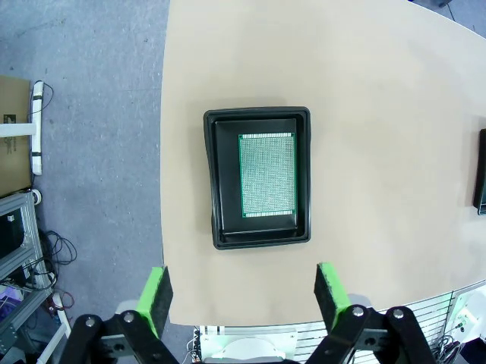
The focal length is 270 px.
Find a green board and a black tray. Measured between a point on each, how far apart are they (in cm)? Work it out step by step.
Green board: pixel (267, 155), depth ≈ 38.1 cm
Black tray: pixel (235, 230), depth ≈ 40.0 cm
Offset in the image plane ≈ 11.9 cm
Depth offset = 40.0 - 38.1 = 1.9 cm
Distance = √(offset in the image plane² + depth offset²) = √(11.9² + 1.9²) = 12.1 cm
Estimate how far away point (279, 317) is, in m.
0.442
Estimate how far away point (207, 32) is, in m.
0.344
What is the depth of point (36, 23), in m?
1.005
